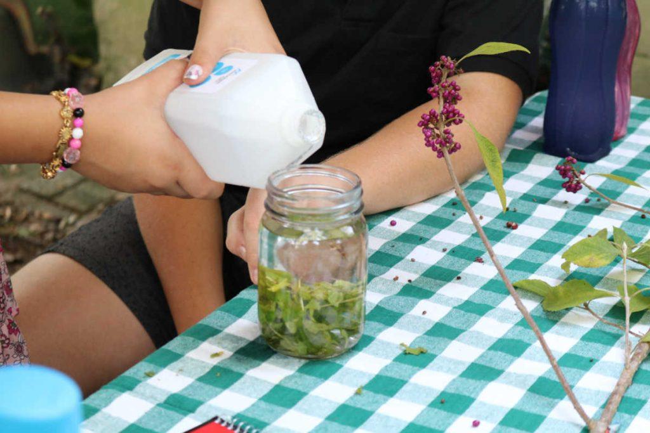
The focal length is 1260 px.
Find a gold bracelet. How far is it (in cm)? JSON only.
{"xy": [62, 137], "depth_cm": 109.2}
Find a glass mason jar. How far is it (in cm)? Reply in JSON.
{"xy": [312, 262], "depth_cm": 100.1}
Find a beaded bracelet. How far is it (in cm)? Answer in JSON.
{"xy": [66, 133], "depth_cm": 109.1}
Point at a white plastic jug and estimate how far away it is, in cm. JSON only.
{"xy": [243, 115], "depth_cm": 102.3}
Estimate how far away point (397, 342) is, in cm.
104.4
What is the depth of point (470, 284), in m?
1.121
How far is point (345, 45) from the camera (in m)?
1.455
